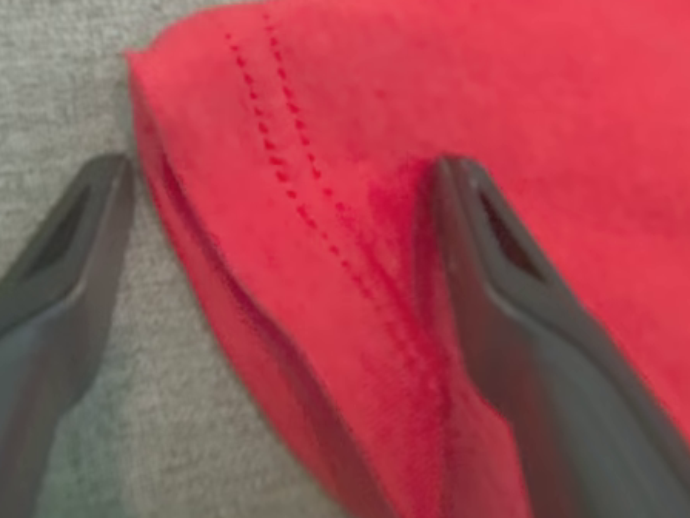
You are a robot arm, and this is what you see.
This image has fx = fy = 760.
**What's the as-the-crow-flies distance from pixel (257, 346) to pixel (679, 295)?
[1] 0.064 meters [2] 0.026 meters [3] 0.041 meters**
[1]

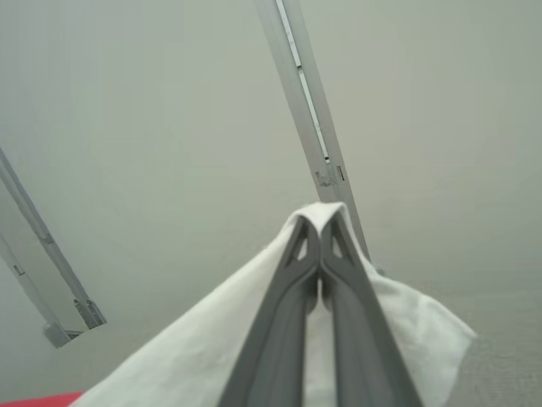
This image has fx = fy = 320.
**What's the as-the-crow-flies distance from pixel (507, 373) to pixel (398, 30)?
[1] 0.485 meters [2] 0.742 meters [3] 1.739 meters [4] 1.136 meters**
[1]

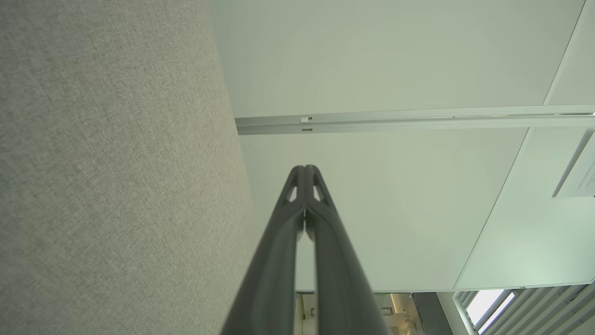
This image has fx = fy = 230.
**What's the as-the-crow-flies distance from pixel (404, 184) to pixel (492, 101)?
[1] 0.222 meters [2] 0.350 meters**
[2]

